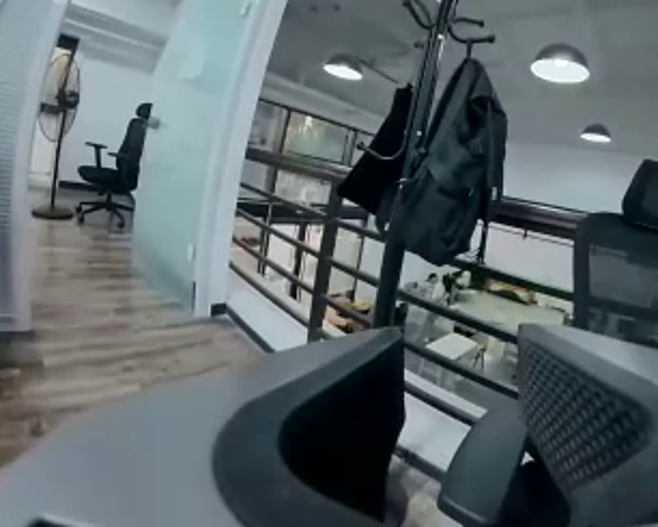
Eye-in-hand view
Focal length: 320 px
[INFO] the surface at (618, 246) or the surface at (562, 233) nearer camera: The surface at (618, 246).
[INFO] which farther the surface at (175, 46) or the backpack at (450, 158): The surface at (175, 46).
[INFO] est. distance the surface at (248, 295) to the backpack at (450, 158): 187 cm.
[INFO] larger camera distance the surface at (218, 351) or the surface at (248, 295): The surface at (248, 295).
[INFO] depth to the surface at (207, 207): 181 cm.
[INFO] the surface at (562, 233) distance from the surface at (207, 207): 168 cm.
